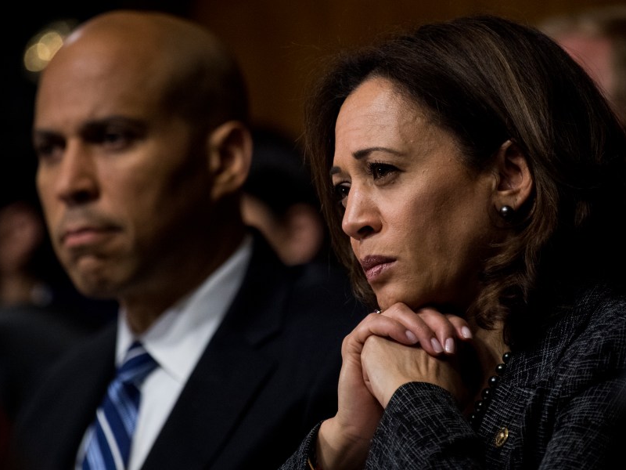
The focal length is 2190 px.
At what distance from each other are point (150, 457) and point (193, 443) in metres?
0.12

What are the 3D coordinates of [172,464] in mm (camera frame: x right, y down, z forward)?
(-335, 547, 5225)

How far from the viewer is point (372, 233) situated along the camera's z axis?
4117 mm

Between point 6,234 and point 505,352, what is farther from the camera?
point 6,234

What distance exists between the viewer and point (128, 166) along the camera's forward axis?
5.91 metres

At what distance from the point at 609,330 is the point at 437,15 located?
232 inches

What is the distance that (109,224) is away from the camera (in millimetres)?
5890

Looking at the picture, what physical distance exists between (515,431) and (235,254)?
8.18 feet

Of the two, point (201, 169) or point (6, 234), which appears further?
point (6, 234)

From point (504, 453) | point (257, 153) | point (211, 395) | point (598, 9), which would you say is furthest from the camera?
point (257, 153)

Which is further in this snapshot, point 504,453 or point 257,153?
point 257,153

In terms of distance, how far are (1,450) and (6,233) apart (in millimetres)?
7996

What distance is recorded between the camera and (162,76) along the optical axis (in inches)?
239

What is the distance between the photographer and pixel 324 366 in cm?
518

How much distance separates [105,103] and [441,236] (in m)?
2.11

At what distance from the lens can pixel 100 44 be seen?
6.16 m

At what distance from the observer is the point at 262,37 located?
37.5ft

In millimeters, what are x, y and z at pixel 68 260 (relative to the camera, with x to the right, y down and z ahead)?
(-673, 70, 6039)

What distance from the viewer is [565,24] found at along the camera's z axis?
274 inches

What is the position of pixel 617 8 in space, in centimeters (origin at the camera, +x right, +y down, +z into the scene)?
(97, -72, 700)

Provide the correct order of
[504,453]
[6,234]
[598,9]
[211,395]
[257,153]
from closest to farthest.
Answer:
[504,453]
[211,395]
[598,9]
[257,153]
[6,234]

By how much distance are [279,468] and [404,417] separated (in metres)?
0.77

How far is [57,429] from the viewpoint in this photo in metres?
6.20
